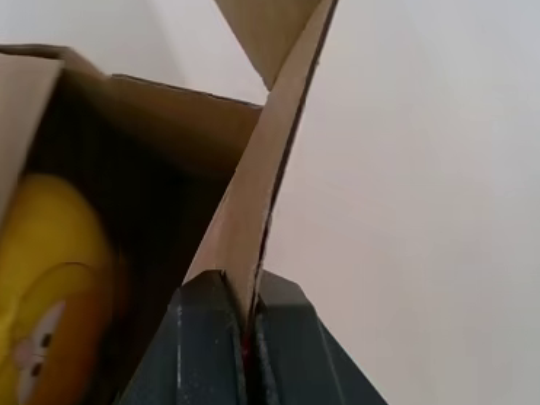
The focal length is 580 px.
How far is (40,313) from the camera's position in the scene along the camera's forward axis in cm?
15.5

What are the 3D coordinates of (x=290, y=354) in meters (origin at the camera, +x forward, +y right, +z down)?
(0.067, 0.002, 0.018)

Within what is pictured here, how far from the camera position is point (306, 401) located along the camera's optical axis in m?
0.06

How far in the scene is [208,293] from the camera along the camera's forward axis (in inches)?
3.07

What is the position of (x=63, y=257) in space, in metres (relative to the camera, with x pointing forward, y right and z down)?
(0.161, -0.060, 0.016)

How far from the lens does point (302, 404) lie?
0.06 metres

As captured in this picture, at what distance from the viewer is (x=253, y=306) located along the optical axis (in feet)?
0.24

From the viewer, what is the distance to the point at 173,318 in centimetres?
7.1

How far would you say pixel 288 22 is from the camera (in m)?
0.10

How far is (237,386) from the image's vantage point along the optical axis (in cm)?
6.2

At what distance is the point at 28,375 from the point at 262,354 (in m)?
0.12

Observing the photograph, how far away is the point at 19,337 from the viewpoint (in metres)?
0.15

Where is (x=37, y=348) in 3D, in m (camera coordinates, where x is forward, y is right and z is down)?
(0.157, -0.067, 0.042)
